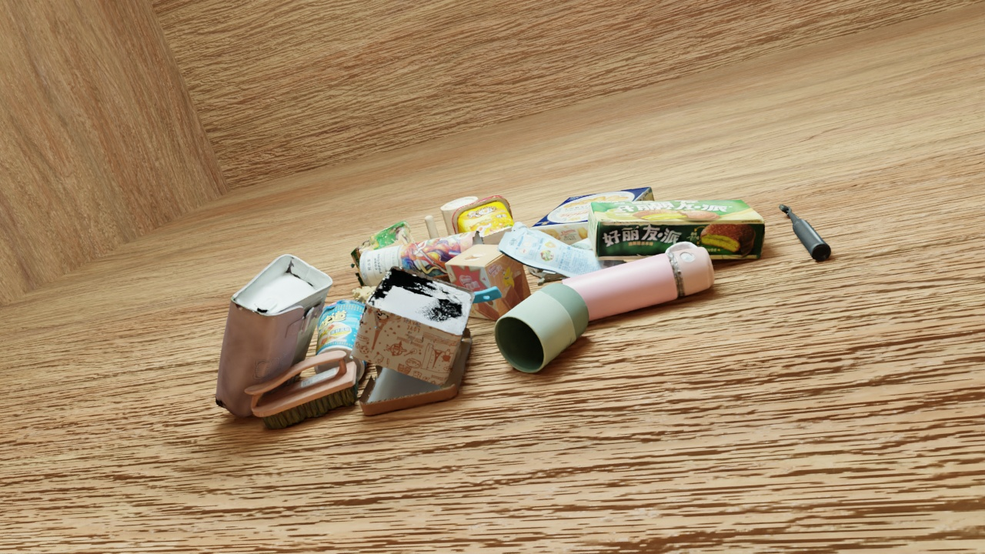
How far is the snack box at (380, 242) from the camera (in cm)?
137.3
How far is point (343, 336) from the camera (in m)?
0.98
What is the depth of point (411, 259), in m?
1.19
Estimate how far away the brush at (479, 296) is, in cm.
106.6
